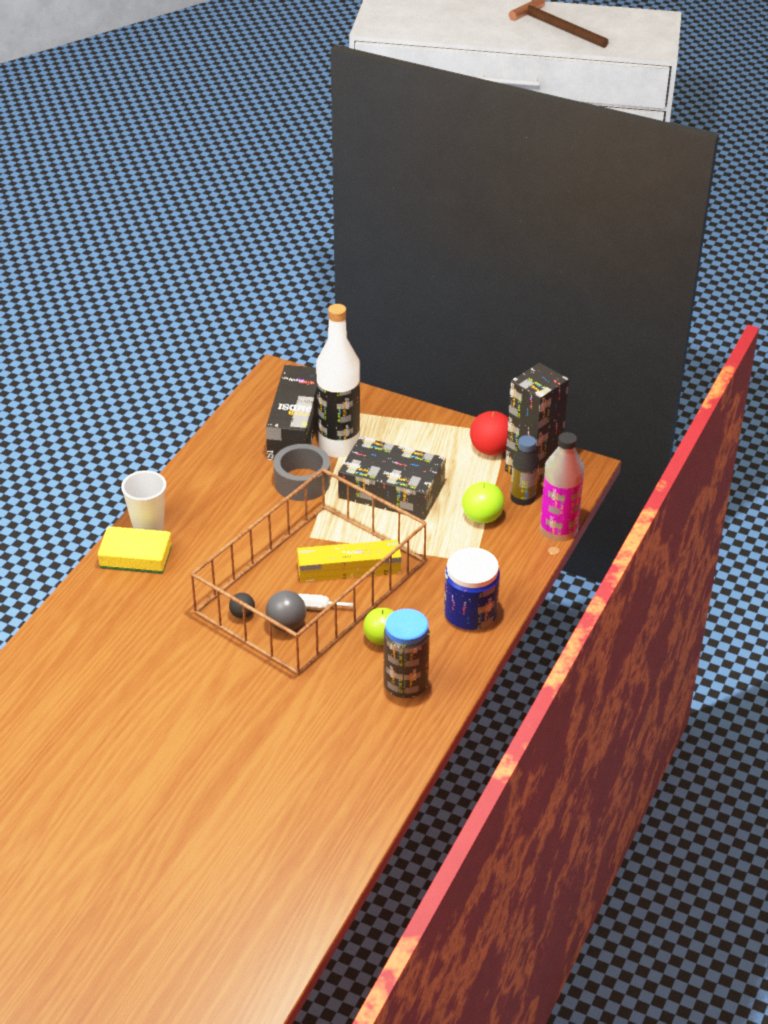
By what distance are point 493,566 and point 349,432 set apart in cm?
47.4

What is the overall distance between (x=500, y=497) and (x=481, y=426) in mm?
180

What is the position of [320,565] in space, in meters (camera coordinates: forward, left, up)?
(2.905, 0.106, -0.089)

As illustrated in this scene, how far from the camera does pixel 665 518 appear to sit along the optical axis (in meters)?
2.611

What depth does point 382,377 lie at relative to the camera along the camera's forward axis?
373.9cm

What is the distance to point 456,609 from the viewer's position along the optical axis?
9.244ft

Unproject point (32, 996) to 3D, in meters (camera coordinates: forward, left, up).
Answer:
(2.333, 0.470, -0.647)

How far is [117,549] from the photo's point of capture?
9.630 ft

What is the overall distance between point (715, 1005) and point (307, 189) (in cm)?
279.7

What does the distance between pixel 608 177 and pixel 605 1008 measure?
1481 millimetres

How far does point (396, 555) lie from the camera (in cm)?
291.8

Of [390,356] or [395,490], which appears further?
[390,356]

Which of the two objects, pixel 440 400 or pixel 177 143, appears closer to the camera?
pixel 440 400

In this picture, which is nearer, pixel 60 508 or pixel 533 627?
pixel 533 627

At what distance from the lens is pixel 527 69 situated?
4.360 meters

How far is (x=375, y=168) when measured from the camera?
3.408 m

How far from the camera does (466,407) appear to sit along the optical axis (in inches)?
145.05

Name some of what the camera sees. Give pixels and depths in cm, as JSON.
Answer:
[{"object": "jar", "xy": [471, 589], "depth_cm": 278.1}, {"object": "bottle", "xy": [562, 491], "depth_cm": 292.8}]
